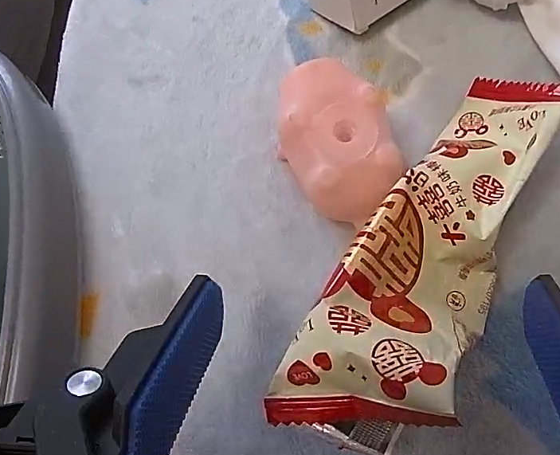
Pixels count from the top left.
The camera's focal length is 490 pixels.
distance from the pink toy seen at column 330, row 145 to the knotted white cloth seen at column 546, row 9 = 11.1 centimetres
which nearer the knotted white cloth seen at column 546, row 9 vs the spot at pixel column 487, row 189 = The spot at pixel column 487, row 189
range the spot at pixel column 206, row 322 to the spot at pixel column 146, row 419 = 3.6 centimetres
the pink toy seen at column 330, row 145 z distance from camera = 13.3 centimetres
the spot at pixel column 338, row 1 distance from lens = 16.5 centimetres
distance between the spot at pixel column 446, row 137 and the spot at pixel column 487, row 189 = 3.1 centimetres
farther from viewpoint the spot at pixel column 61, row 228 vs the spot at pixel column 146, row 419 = The spot at pixel column 61, row 228
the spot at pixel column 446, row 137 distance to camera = 14.9 centimetres
